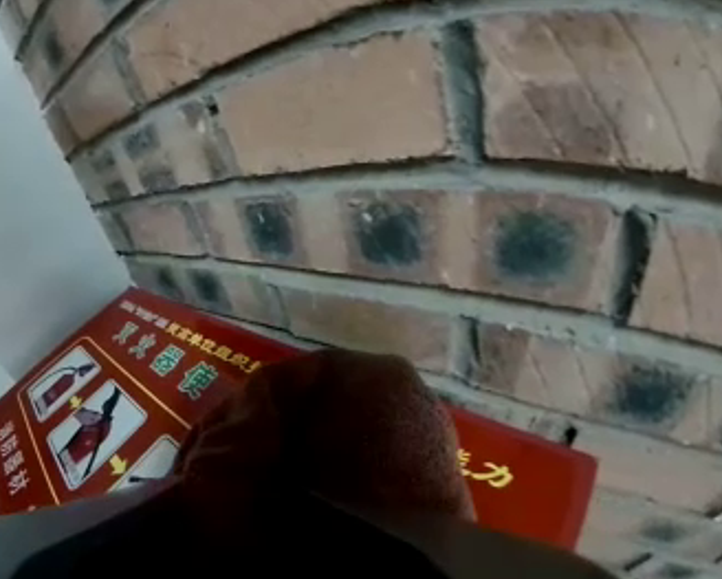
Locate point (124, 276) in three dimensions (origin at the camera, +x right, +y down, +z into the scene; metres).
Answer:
(-0.275, -0.020, 0.326)

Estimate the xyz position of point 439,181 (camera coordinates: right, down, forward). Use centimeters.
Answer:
(3.3, -4.3, 13.9)

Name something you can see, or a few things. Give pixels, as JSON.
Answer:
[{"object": "cloth", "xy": [342, 421]}]

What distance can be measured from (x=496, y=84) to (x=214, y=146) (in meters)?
0.142

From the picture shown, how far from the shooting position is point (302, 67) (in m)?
0.128

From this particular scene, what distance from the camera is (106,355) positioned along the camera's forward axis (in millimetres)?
198

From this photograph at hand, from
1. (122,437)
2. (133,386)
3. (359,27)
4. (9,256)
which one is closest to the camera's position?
(359,27)

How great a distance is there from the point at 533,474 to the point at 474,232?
0.094 metres

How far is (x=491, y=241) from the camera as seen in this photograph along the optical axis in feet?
0.473

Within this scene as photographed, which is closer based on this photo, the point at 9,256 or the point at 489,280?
the point at 489,280

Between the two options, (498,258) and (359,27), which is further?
(498,258)

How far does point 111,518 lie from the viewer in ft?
0.172

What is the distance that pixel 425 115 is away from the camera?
125 mm

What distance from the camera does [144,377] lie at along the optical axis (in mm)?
173

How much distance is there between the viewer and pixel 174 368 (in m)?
0.176

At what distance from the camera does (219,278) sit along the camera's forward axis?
24.7cm

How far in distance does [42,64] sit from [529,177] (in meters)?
0.360

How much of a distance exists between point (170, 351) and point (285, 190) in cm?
12.7
